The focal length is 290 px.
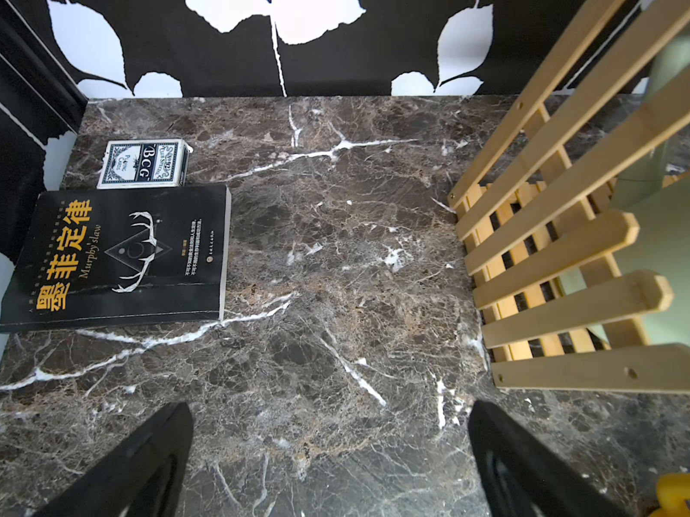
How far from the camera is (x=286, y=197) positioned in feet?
1.160

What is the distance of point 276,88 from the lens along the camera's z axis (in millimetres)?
410

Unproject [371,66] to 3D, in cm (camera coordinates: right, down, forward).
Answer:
(3.6, -25.0, 40.0)

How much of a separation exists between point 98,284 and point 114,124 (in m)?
0.224

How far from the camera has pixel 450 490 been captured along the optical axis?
0.263 m

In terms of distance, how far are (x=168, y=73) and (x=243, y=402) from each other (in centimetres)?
39.8

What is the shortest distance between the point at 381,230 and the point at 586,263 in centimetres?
19.2

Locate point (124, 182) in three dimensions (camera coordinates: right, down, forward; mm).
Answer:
(-256, -83, 320)

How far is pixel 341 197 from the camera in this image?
360 millimetres

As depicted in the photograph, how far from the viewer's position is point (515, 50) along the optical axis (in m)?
0.405

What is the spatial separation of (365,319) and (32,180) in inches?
17.19

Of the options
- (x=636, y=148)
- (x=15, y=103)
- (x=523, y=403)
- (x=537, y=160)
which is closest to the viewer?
(x=636, y=148)

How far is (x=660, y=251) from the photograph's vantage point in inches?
9.55

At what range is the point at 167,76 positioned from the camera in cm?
37.4

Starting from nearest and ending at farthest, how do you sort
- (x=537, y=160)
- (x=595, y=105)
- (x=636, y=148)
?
(x=636, y=148) < (x=595, y=105) < (x=537, y=160)

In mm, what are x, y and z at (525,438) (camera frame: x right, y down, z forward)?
(47, 44, 80)

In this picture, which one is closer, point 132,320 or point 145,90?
point 132,320

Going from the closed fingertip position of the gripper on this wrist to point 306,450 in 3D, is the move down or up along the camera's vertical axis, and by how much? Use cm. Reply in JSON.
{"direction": "down", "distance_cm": 11.3}

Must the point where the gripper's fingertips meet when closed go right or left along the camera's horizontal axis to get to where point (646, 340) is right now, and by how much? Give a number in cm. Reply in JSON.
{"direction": "right", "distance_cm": 16.9}

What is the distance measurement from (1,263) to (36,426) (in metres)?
0.179

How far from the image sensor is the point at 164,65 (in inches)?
14.18

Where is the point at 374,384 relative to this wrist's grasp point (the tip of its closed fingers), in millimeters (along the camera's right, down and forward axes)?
(34, 67, 191)

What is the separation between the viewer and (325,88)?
41.8 cm

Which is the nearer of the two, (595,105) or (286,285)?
(595,105)

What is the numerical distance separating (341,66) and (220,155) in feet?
0.660

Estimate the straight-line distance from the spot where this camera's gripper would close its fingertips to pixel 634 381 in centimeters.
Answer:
18.1

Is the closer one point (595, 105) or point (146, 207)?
point (595, 105)
